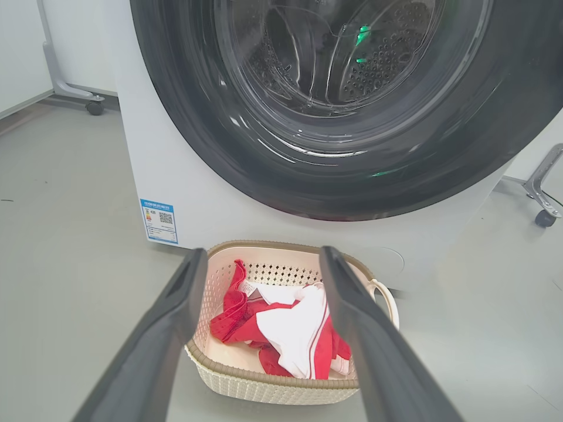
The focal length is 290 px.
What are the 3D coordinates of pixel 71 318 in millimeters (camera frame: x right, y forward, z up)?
(-334, 430, -173)

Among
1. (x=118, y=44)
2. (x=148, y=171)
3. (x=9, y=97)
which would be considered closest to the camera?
(x=118, y=44)

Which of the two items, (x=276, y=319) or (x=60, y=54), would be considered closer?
(x=276, y=319)

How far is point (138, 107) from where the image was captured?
0.365m

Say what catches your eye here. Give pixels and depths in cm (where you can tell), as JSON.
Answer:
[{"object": "washing machine door", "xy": [353, 176]}, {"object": "white washing machine", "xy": [177, 176], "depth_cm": 43.3}, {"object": "basket", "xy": [282, 387], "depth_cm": 32.6}, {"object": "clothes", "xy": [287, 334]}]

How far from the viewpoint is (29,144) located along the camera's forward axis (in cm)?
69.1

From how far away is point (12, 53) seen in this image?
0.718 m

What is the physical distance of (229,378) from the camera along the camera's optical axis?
0.326 meters

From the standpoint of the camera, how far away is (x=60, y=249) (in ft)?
1.662

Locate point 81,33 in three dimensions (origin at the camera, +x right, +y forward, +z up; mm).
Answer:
(-605, 786, 539)

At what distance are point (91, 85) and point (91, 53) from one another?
0.111 metres

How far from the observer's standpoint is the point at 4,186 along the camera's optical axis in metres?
0.571

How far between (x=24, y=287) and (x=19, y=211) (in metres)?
0.195

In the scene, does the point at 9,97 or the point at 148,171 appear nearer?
the point at 148,171

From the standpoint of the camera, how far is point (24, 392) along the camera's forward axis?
0.343 m

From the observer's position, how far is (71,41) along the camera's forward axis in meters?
0.805

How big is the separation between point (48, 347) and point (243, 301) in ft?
0.966

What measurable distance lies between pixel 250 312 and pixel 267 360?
0.071 m
